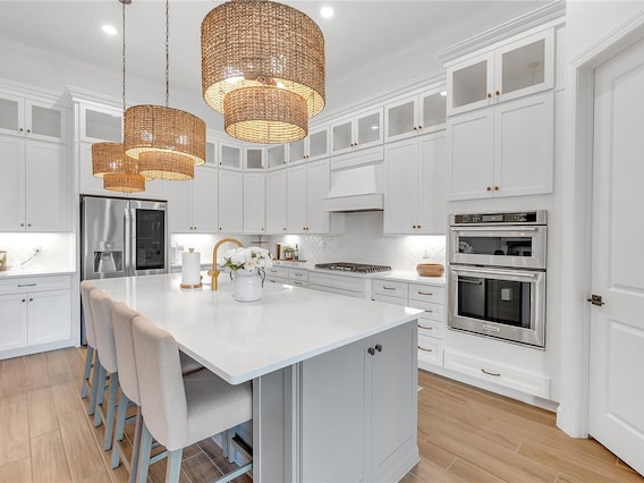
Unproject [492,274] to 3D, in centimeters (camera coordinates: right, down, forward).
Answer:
(138, 27, 267)

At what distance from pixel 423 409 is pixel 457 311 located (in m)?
0.88

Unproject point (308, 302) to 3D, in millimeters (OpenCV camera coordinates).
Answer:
(-80, 386, 2141)

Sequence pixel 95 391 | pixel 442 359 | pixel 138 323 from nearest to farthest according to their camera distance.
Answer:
pixel 138 323
pixel 95 391
pixel 442 359

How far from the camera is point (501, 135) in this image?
8.66 ft

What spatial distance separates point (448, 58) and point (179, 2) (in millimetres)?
2509

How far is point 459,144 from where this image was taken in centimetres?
290

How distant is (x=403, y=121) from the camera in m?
3.58

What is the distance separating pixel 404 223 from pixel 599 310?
1813mm

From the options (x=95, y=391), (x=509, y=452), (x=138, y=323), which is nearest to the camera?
(x=138, y=323)

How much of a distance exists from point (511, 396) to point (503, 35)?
2.85 m

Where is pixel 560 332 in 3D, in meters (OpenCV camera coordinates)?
(1.70, 0.65, 2.35)

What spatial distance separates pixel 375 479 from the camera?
1.63m

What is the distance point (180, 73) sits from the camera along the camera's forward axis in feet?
14.6

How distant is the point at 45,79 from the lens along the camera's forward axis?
4.09 meters

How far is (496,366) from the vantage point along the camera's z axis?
2.68 metres

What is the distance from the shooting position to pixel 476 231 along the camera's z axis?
108 inches

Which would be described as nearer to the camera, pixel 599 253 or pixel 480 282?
pixel 599 253

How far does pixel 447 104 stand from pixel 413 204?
3.22 feet

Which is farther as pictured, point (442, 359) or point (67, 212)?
point (67, 212)

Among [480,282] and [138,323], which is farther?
[480,282]

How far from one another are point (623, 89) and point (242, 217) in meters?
4.64

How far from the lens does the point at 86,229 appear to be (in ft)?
12.7
